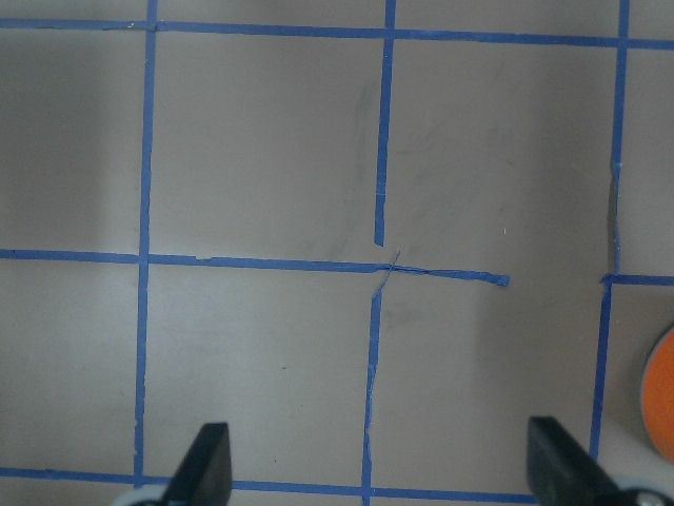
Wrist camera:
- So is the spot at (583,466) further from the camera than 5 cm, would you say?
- Yes.
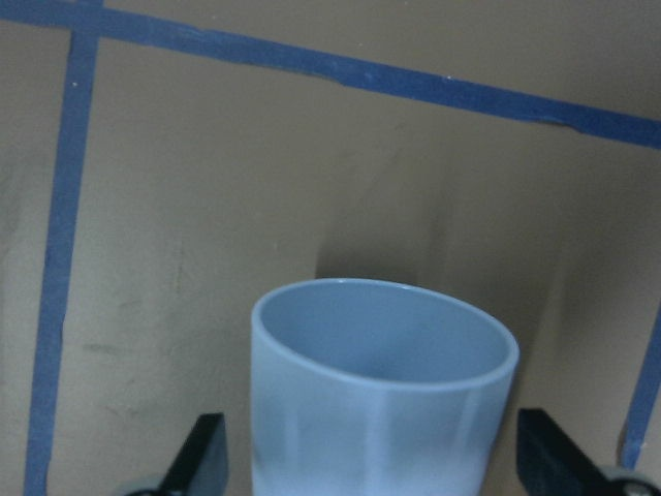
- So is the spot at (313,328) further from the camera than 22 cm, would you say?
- No.
